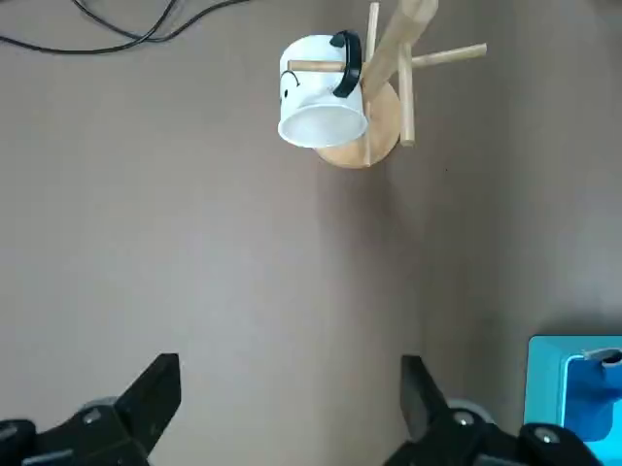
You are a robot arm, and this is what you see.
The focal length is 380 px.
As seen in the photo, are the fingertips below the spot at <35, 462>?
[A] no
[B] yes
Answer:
A
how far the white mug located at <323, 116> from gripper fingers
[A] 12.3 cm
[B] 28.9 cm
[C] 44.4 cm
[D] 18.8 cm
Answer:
B
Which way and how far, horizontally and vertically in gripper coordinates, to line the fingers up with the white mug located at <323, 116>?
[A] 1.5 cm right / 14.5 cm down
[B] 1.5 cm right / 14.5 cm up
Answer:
B
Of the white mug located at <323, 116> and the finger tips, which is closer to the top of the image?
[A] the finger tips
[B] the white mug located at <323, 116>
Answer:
B
